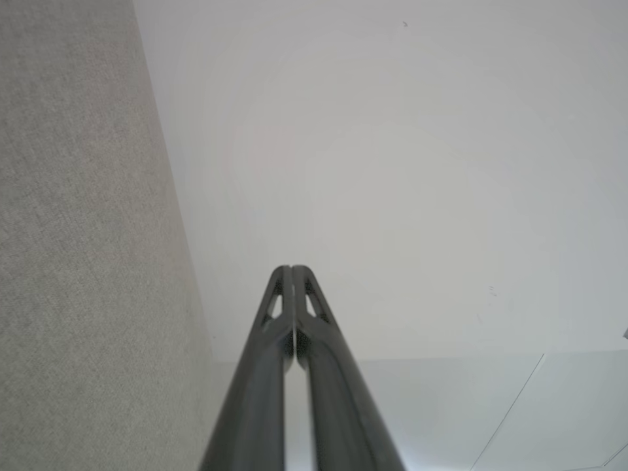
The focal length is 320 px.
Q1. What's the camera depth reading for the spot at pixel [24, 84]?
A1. approximately 6.4 inches

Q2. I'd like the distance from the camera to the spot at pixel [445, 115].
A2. approximately 20.3 inches

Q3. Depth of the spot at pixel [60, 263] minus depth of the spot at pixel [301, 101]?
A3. approximately -12.7 inches

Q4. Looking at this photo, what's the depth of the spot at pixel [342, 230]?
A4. approximately 25.2 inches

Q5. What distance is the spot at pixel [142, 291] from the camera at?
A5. approximately 11.3 inches

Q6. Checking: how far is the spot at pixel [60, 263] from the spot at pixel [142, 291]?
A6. approximately 4.2 inches

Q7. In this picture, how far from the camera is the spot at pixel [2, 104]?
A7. approximately 5.8 inches

